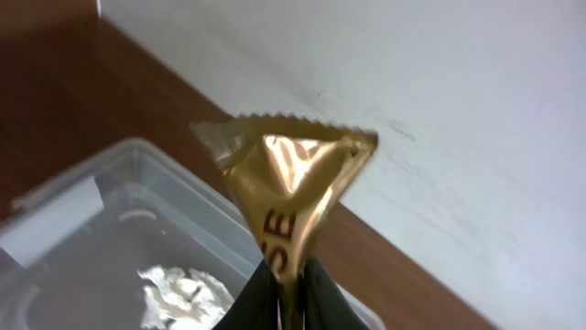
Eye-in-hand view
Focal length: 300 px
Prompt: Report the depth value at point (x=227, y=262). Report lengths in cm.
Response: 34.5 cm from the camera.

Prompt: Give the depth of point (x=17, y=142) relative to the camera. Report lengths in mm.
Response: Somewhere near 349 mm.

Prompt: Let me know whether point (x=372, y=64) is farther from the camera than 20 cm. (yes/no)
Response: Yes.

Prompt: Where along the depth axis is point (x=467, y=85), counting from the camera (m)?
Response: Approximately 0.297 m.

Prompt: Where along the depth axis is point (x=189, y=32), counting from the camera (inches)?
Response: Estimated at 17.3 in.

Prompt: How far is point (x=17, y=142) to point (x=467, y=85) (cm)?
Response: Just about 50.7 cm.

